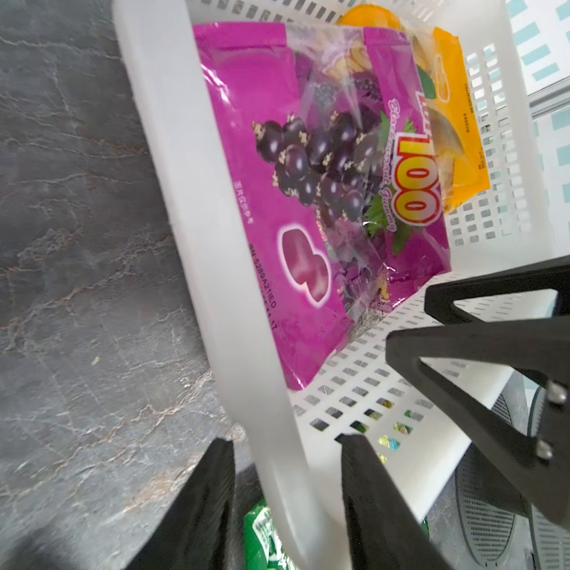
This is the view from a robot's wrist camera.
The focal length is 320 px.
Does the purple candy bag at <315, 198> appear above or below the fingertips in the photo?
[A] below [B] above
B
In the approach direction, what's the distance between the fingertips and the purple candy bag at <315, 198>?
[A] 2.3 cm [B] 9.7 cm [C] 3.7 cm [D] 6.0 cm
B
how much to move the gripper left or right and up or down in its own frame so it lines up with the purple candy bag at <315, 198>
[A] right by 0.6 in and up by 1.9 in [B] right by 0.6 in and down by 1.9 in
A
